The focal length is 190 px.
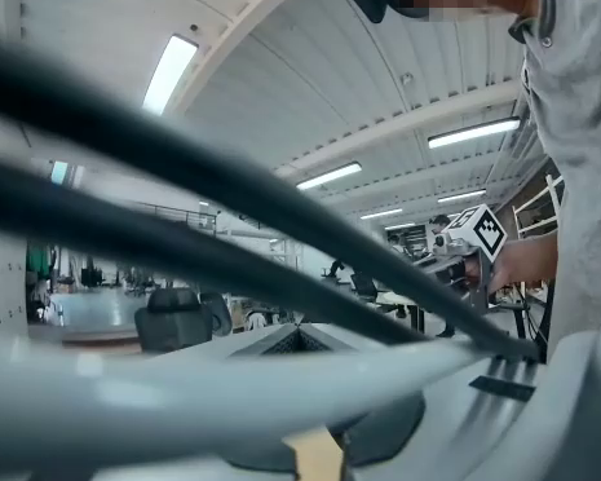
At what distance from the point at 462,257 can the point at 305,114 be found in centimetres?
240.2

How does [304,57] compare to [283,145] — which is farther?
[283,145]

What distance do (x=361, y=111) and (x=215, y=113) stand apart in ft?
5.733

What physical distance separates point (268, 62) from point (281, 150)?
4.901 ft

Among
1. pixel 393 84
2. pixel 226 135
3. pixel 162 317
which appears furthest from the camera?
pixel 226 135

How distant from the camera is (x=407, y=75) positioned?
1.463 m

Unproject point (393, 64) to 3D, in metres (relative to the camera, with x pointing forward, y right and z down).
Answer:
(1.349, 0.908, -1.662)

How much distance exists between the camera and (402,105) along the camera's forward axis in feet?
6.272

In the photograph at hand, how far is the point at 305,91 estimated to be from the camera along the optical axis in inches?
67.42

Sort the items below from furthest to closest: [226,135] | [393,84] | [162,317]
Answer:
[226,135] > [393,84] > [162,317]

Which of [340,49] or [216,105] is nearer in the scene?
[340,49]

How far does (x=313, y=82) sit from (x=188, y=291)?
2.182 meters

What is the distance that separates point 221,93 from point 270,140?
1004mm

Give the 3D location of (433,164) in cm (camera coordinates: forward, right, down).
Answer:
(338.7, 272.6, -150.4)

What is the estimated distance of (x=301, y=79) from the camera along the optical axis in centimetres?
155.8

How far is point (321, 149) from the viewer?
285.7cm

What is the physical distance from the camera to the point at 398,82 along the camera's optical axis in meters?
1.567

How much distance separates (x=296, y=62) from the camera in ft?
4.471

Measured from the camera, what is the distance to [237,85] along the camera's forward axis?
1.546 m

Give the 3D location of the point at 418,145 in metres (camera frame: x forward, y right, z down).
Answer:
(2.752, 1.961, -1.546)

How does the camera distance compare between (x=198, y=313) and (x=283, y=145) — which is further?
(x=283, y=145)

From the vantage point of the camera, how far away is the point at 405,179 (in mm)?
3938

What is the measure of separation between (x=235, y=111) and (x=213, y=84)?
1.448ft
